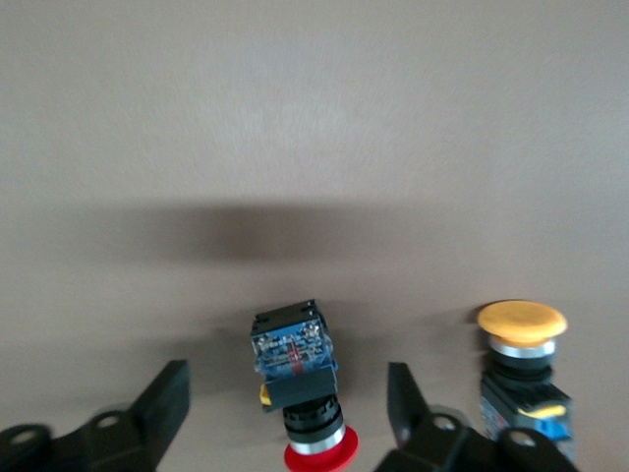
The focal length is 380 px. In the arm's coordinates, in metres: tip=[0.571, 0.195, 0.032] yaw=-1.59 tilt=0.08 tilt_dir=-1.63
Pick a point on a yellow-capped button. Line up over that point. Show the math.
Yellow-capped button: at (521, 324)
Going straight down, the gripper lands at: (291, 363)
Gap right in the image ≈ 0.114 m
Gap up in the image ≈ 0.013 m
Image right, in the arm's axes = (cos(yaw), sin(yaw)) = (cos(-1.59), sin(-1.59)) = (-0.019, -1.000)
Image up, in the arm's axes = (-sin(yaw), cos(yaw)) = (1.000, -0.019)
Move = gap right × image right + gap up × image up = 0.114 × (-0.019, -1.000) + 0.013 × (1.000, -0.019) = (0.011, -0.114) m
Target = tip + move = (0.571, 0.195) + (0.011, -0.114) = (0.582, 0.081) m
Length of the move = √(0.011² + (-0.114)²) = 0.115 m
Lined up already (within 0.02 m)? 0.115 ≥ 0.02, so no
